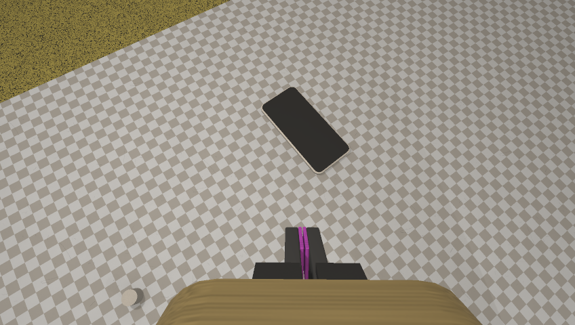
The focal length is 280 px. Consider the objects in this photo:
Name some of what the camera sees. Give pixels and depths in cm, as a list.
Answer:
- phone [305,130]: 45.4 cm
- cap [132,296]: 35.3 cm

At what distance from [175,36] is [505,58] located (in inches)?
24.48

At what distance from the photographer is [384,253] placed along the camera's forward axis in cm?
40.3

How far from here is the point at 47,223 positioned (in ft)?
1.30

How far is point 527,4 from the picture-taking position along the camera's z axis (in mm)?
583

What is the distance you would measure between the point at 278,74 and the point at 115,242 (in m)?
0.36

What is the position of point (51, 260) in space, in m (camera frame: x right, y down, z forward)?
(-0.320, 0.133, 0.380)

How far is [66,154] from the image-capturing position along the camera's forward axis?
0.43 metres

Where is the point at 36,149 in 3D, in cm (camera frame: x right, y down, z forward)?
(-38.6, -1.9, 43.1)

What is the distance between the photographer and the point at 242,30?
52.6cm

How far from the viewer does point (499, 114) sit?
0.49 m

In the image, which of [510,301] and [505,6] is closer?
[510,301]

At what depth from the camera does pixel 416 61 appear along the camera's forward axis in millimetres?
521

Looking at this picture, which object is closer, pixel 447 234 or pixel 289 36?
pixel 447 234

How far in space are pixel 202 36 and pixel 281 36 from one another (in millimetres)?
146

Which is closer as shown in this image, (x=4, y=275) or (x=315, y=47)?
(x=4, y=275)

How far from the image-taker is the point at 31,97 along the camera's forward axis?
1.510 feet

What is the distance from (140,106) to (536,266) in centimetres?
65.4
